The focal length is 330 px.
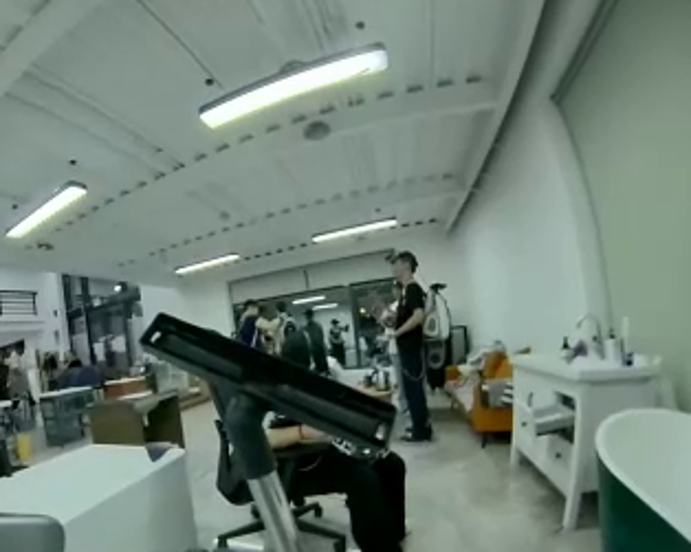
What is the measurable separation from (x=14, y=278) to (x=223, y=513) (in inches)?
188.63

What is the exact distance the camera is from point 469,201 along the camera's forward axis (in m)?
4.891

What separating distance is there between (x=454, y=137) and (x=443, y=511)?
348.1cm

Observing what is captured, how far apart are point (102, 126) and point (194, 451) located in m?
3.119

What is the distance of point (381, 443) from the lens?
28.5cm

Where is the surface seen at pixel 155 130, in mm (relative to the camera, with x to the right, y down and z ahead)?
(-1406, -1276, 2445)

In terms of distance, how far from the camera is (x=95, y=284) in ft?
13.396

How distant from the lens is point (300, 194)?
4535 millimetres

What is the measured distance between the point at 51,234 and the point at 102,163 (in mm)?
1634

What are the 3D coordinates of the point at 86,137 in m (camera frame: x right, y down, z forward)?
(-1.871, -1.262, 2.153)

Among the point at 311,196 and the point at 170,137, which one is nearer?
the point at 170,137

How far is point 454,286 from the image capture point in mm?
5275

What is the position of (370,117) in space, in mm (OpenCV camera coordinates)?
(257, -1303, 2919)

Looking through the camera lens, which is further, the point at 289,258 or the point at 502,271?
the point at 289,258

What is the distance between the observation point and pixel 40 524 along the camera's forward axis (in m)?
0.059

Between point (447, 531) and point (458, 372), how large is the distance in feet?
9.812

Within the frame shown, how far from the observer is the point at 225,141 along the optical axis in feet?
9.675

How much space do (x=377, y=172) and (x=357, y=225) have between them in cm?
93.3

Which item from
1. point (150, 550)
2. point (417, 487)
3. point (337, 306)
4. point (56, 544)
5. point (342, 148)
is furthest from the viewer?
point (337, 306)

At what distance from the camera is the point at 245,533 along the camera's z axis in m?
1.222

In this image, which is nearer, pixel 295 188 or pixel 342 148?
pixel 342 148

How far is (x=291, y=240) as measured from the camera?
16.813ft

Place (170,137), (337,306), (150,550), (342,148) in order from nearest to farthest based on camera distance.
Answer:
(150,550) → (170,137) → (342,148) → (337,306)
